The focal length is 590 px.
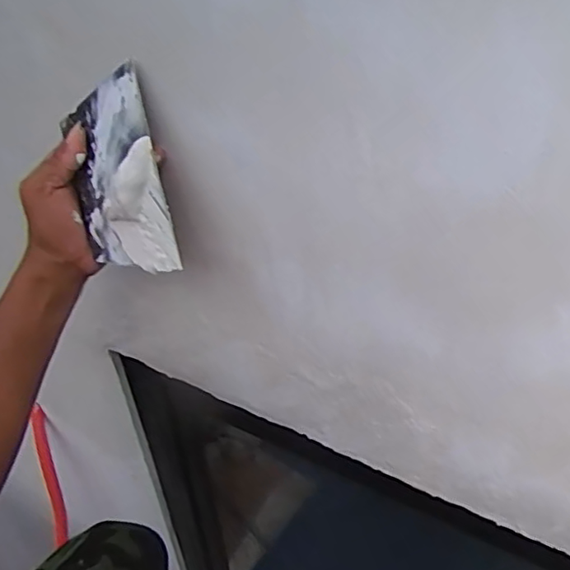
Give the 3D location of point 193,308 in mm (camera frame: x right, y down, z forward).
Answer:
(-89, 23, 576)

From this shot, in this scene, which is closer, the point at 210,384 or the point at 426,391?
the point at 426,391

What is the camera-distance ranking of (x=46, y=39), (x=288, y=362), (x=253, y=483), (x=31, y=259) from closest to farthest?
(x=46, y=39) → (x=31, y=259) → (x=288, y=362) → (x=253, y=483)

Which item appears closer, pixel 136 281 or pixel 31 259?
pixel 31 259

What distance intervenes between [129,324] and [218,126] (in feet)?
1.003

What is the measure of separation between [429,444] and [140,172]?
0.323 metres

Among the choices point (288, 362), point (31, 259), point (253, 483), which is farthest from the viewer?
point (253, 483)

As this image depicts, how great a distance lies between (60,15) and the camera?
0.361m

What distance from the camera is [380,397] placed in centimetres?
49.1

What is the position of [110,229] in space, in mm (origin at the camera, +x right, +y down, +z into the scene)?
(-135, -43, 455)

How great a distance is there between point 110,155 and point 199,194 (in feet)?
0.249

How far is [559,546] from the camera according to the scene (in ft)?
1.595

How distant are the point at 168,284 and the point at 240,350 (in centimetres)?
9.5

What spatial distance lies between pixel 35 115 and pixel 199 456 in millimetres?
1707

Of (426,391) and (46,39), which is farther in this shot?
(426,391)

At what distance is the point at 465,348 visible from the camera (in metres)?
0.413

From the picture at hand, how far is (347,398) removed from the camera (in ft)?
1.693

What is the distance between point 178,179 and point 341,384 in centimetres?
22.0

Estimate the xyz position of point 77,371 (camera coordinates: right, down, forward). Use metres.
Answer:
(-0.267, 0.112, 0.755)

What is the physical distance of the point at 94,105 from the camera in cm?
42.5

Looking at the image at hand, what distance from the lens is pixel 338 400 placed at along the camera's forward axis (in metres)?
0.525

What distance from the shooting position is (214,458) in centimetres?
208.9

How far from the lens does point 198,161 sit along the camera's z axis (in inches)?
17.66
